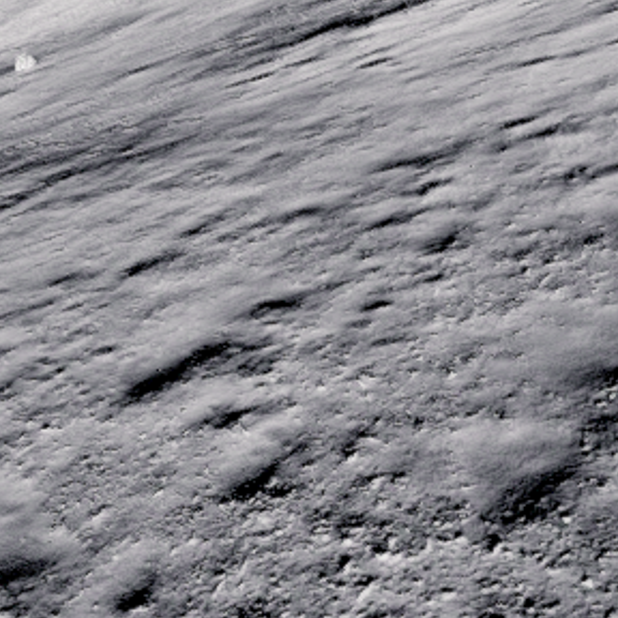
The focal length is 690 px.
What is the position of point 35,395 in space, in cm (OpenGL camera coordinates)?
(-332, -104, -792)

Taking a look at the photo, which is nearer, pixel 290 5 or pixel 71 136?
pixel 71 136

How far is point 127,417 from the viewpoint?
7173 millimetres

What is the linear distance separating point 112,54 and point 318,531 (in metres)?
27.5

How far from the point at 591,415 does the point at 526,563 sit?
1.54 metres

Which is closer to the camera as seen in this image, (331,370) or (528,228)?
(331,370)

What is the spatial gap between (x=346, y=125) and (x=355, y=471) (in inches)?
350

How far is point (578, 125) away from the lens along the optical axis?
35.2 ft

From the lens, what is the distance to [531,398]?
616 cm

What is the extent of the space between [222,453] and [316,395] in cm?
110

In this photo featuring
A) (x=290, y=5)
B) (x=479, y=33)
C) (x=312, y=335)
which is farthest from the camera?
(x=290, y=5)

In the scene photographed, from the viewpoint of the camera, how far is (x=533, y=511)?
5.17 m

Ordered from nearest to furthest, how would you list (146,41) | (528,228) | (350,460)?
(350,460), (528,228), (146,41)

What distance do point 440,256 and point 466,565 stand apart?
14.2 feet

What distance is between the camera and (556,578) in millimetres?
4701

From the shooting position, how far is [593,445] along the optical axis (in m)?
5.59

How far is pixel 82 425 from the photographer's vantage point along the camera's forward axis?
7.22 metres

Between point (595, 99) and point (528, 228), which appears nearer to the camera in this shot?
point (528, 228)

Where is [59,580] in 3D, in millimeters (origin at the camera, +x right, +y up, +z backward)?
(-2092, -2247, -5487)

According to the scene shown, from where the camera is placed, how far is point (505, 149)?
1067cm

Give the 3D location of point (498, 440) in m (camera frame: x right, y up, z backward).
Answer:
(1.48, -1.06, -5.82)

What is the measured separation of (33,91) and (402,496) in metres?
26.2

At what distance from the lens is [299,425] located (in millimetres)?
6491
